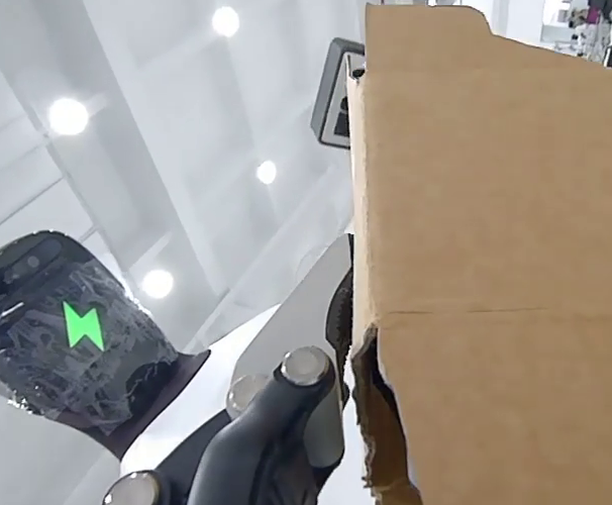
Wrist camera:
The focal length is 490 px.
Query: Pick the nearer of the point at 139,146 and the point at 209,152.
Options: the point at 209,152 | the point at 139,146
Result: the point at 139,146
Query: Range to the point at 43,216?
Options: 3.69 m | 5.69 m | 2.40 m
Result: 3.69 m
Query: Order the point at 13,472 and the point at 185,117 by distance to the camera: which is closest?
Options: the point at 185,117 | the point at 13,472
Result: the point at 13,472
Query: Say the depth of the point at 10,87.
Options: 5.81 m | 3.34 m
Result: 3.34 m
Query: Could you estimate how far the point at 112,31 is from the camera?
Options: 5.68 m | 3.73 m
Result: 3.73 m
Query: I need the actual distance from the point at 43,216 to the point at 10,87, not the on-screen one.
Options: 0.87 m | 1.27 m
Result: 0.87 m
Query: Could you work out the distance between the point at 13,472 and the point at 209,152?
Options: 1.66 m | 2.98 m
Result: 2.98 m
Query: Estimate, in the real 3D scene, the distance from the point at 112,31 to the point at 139,146.
Options: 1.37 m | 0.36 m | 0.56 m | 0.87 m
Result: 0.87 m
